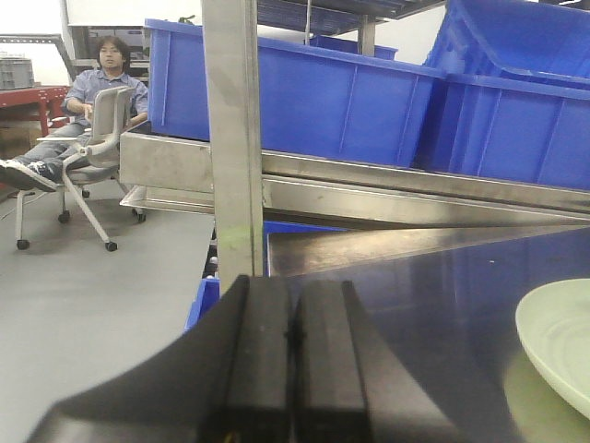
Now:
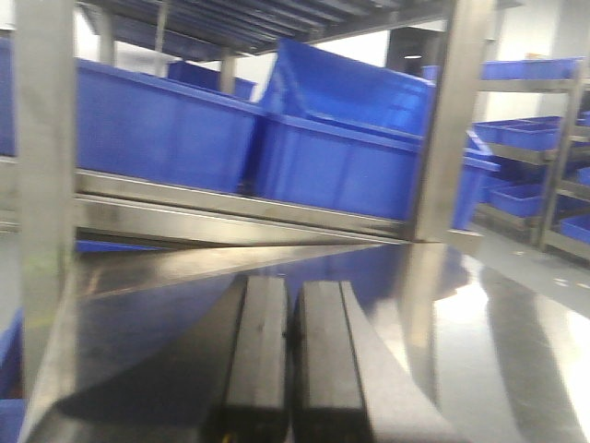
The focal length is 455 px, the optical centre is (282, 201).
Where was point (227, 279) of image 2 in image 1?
[423, 263]
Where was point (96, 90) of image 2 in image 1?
[271, 69]
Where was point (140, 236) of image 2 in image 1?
[322, 216]
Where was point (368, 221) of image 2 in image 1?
[580, 197]
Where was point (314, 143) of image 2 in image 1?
[511, 105]
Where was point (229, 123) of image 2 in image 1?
[405, 90]
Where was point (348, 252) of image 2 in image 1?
[556, 234]
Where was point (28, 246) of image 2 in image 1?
[222, 227]
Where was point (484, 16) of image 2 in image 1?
out of view
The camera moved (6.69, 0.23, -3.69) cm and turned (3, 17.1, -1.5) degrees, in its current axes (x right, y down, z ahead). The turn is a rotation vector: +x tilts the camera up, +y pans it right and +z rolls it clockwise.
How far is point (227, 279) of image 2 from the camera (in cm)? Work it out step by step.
In image 1: (423, 263)
Lens distortion: small
With the camera's turn undone = (423, 263) rotated by (-3, -17.1, 1.5) degrees = (282, 286)
Parallax in x = 282 - 227 = 55 px
Pixels from centre = 282 - 282 = 0 px
Depth = (focal length · move right - pixels from centre · move ahead) / parallax = (455 · 6.69 - 0 · (-3.69)) / 55 = (3043.95 - 0) / 55 = 3043.95 / 55 = 55.3 cm
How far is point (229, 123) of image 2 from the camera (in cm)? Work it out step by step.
In image 1: (405, 90)
Lens distortion: small
With the camera's turn undone = (405, 90) rotated by (-3, -17.1, 1.5) degrees = (268, 120)
Parallax in x = 268 - 229 = 39 px
Pixels from centre = 268 - 282 = -14 px
Depth = (focal length · move right - pixels from centre · move ahead) / parallax = (455 · 6.69 - (-14) · (-3.69)) / 39 = (3043.95 - 51.66) / 39 = 2992.29 / 39 = 76.7 cm
